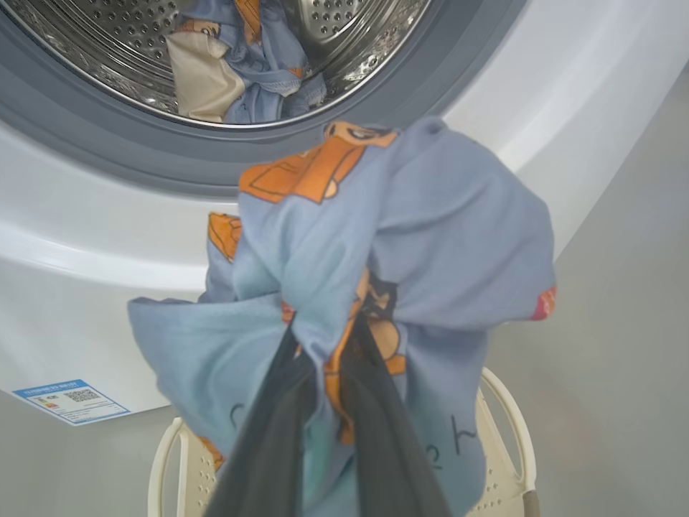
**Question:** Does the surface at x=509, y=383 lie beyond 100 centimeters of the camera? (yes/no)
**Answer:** no

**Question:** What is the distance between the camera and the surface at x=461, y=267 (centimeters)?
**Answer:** Approximately 9.4 centimeters.

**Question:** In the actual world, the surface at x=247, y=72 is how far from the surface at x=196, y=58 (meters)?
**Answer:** Close to 0.048 meters.

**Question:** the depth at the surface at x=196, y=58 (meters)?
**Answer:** Somewhere near 0.317 meters.

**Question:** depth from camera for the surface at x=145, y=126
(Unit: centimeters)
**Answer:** About 24.3 centimeters from the camera.

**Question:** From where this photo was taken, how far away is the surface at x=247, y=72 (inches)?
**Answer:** It's about 12.8 inches away.

